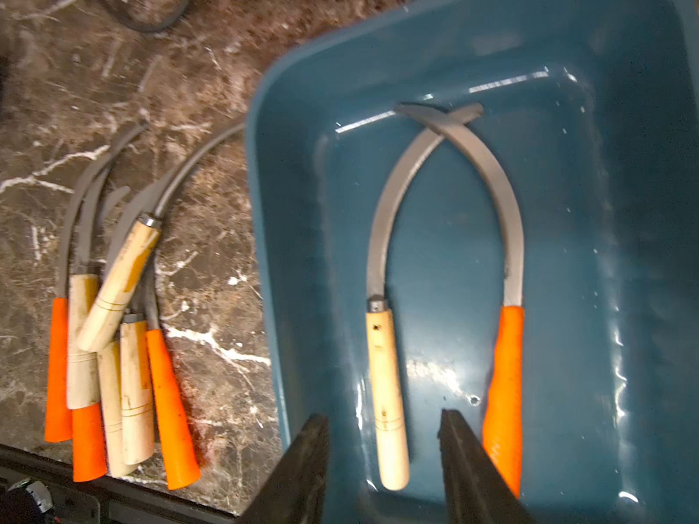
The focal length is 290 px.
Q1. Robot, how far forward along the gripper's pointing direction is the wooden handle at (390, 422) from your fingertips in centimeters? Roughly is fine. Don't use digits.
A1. eight centimetres

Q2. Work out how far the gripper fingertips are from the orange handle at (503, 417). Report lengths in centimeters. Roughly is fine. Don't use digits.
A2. fifteen centimetres

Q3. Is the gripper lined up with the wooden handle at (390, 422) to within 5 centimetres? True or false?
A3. false

